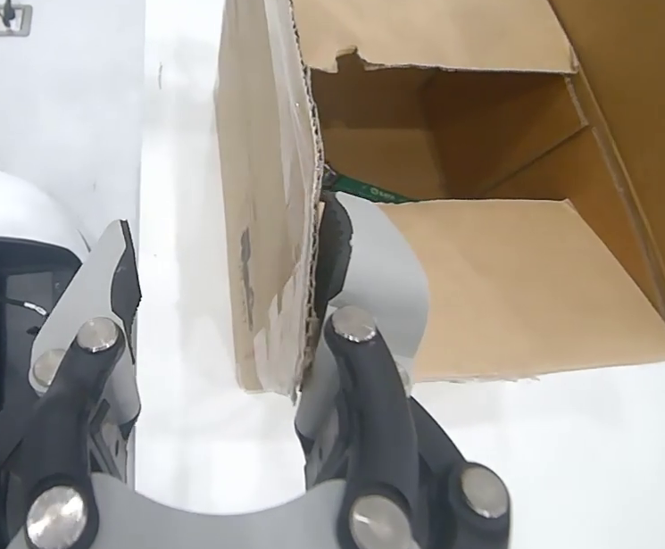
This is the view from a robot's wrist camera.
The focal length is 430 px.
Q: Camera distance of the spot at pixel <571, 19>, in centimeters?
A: Approximately 31 cm.
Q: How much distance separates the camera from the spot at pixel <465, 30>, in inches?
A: Somewhere near 12 in.
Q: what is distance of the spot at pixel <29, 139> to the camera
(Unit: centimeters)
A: Approximately 87 cm.
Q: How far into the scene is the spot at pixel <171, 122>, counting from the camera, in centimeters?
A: It's 39 cm away.
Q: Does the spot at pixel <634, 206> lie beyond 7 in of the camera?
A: yes
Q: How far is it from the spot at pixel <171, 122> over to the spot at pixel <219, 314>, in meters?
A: That's roughly 0.20 m.
